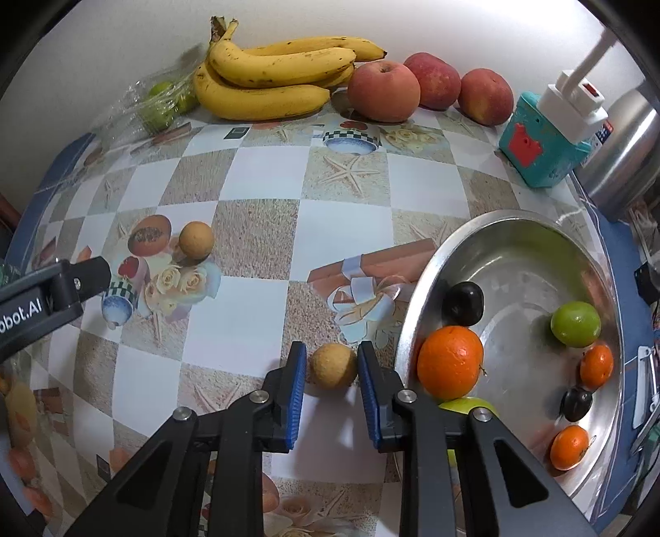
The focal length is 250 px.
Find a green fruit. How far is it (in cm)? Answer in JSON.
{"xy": [461, 405], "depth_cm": 10.4}
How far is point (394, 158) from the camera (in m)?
0.193
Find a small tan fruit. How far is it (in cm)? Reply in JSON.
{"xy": [333, 360], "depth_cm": 12.0}
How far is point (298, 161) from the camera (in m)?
0.190
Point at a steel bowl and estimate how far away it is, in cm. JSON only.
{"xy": [528, 267], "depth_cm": 15.5}
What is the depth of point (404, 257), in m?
0.162
